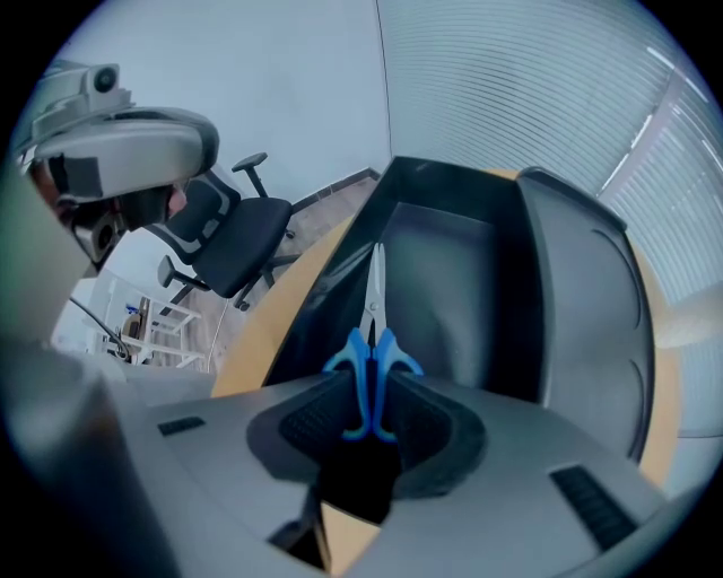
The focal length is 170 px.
(1) What is the depth value of the open black container at 445,266? Answer in centimeters.
Solution: 14 centimetres
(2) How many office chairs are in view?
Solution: One office chair.
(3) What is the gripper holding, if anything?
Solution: The gripper is holding a pair of scissors with blue handles.
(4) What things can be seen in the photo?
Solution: In view are scissors, a gripper, an open black container, an office chair, a wooden-coloured table, a white rack-like object and window blinds.
